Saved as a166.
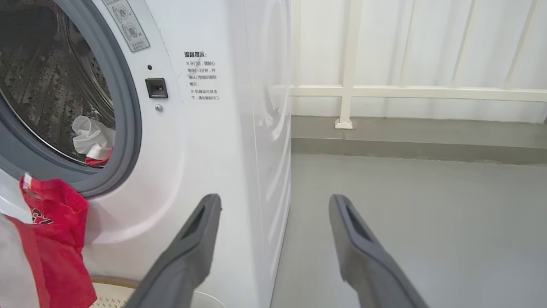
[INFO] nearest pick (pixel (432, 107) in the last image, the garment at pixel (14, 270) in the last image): the garment at pixel (14, 270) in the last image
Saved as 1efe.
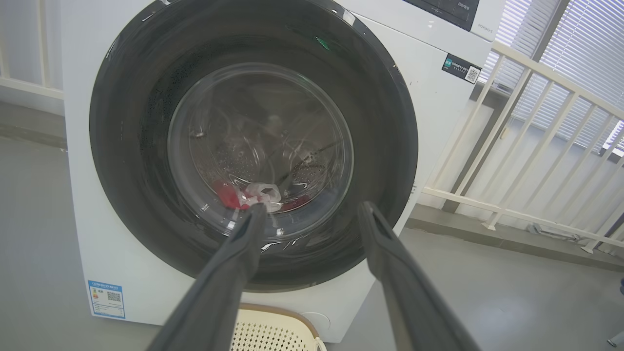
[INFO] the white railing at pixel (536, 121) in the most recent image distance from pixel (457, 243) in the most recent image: 89 cm
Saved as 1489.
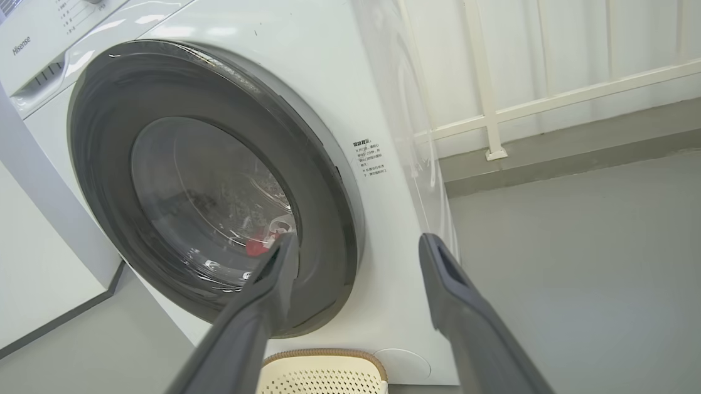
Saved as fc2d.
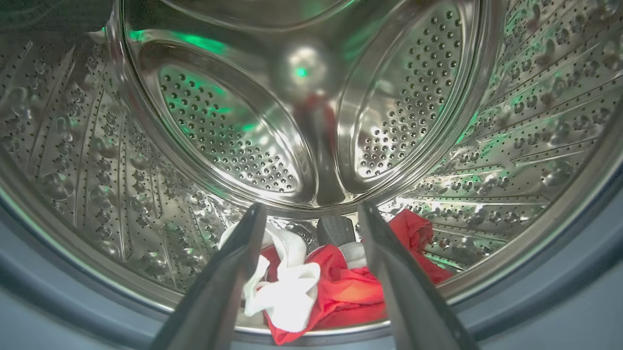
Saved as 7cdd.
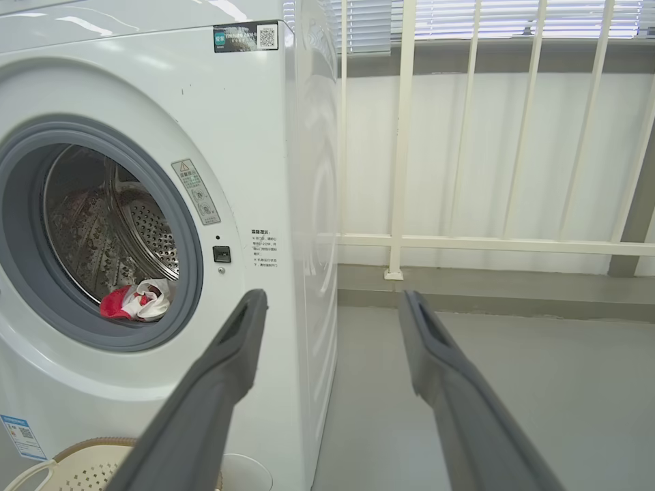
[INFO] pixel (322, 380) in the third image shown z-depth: 59 cm
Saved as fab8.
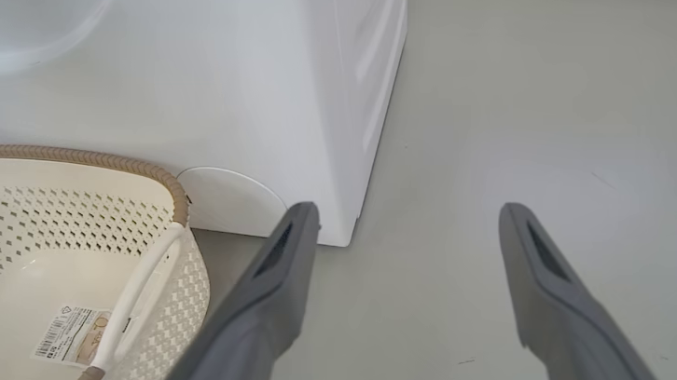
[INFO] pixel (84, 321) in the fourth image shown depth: 16 cm
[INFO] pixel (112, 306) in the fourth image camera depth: 17 cm
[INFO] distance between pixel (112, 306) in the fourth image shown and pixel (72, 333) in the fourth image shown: 3 cm
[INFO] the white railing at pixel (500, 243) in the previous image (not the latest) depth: 126 cm
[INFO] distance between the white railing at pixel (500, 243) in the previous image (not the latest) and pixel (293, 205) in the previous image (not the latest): 112 cm
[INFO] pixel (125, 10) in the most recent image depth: 31 cm
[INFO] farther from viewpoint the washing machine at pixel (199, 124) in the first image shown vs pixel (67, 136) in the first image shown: pixel (67, 136) in the first image shown
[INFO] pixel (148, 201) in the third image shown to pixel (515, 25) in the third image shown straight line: 123 cm
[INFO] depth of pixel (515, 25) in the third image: 109 cm
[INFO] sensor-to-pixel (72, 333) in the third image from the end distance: 15 cm
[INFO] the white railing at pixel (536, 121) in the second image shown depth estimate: 140 cm
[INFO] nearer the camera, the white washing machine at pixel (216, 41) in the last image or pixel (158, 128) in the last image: the white washing machine at pixel (216, 41) in the last image
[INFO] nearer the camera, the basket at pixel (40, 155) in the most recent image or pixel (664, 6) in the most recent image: the basket at pixel (40, 155) in the most recent image
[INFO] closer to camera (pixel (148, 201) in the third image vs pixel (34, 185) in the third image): pixel (148, 201) in the third image
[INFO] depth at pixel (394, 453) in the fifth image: 65 cm
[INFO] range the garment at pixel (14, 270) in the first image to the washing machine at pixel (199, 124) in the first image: 24 cm
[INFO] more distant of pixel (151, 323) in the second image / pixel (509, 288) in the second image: pixel (509, 288) in the second image
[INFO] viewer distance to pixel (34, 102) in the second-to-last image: 40 cm
